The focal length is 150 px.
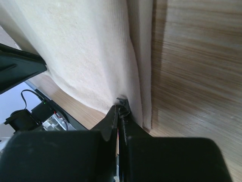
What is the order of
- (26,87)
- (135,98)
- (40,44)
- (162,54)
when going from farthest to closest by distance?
(26,87) > (40,44) > (135,98) > (162,54)

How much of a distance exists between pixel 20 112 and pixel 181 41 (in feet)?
1.854

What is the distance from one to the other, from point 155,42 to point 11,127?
1.749 feet

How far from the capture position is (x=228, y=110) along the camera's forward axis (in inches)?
2.91

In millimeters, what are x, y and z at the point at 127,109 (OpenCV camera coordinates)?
(5, 15, 117)

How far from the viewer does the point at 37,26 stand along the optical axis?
15.8 cm

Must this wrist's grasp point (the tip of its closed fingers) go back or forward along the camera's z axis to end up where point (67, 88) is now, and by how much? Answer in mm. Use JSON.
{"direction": "forward", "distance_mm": 72}

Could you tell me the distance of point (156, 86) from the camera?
9.8 centimetres

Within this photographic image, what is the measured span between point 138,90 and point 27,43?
0.207 meters

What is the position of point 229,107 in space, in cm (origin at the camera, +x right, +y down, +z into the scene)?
(5.3, 0.8, 7.2)

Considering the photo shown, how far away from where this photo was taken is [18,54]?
201mm

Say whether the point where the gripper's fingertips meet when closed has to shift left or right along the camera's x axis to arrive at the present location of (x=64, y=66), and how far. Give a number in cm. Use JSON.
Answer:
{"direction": "left", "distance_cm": 6.7}

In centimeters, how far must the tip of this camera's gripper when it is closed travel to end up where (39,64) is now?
14.0

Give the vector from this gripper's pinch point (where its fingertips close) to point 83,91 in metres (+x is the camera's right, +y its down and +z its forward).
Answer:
(-0.046, -0.017, 0.038)

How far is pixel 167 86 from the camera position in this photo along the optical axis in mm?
92

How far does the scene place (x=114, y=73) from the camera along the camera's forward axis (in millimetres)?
112

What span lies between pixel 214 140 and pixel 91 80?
0.378 ft

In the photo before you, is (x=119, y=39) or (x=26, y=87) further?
(x=26, y=87)

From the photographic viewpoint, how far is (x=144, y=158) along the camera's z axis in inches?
1.21

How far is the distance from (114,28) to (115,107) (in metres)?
0.075

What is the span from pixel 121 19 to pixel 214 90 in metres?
0.059

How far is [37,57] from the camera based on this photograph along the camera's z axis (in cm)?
21.5

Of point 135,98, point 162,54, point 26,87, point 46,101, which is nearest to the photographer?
point 162,54

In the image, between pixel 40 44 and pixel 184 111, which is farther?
pixel 40 44

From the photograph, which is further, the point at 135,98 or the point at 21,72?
the point at 21,72

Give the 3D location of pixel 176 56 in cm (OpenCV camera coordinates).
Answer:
(2.7, -1.7, 7.4)

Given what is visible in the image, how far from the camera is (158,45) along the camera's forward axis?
0.250 ft
